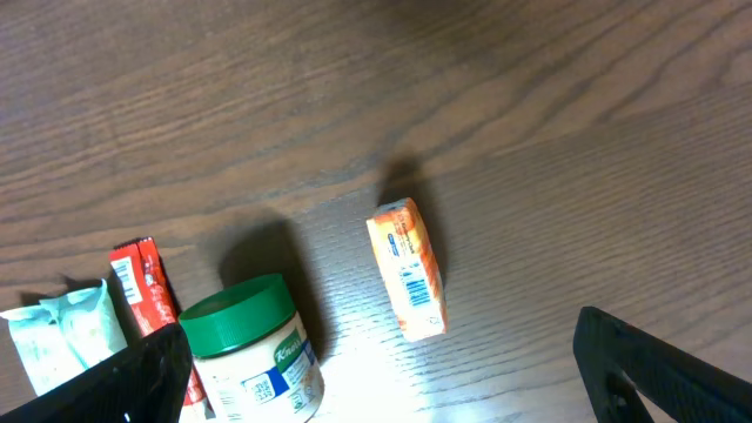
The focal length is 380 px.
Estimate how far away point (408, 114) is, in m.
0.249
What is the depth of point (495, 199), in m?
0.252
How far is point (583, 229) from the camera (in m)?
0.250
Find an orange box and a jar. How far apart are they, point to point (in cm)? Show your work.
Orange box: at (401, 242), depth: about 20.6 cm
Jar: at (254, 358), depth: about 20.9 cm
Difference across the image: about 10.3 cm
Depth difference = 20.9 - 20.6 = 0.3 cm
Straight-line distance = sqrt(difference across the image^2 + depth difference^2) = sqrt(10.3^2 + 0.3^2) = 10.3 cm
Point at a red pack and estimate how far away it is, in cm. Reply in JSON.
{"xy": [134, 257], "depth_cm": 26.8}
